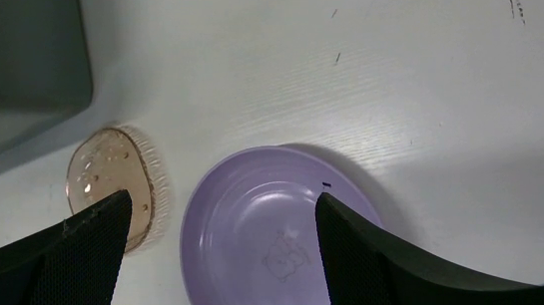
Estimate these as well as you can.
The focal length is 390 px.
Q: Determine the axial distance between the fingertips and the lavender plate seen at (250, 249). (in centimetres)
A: Approximately 7.9 cm.
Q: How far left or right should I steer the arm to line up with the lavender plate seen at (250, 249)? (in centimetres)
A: 1.6 cm right.
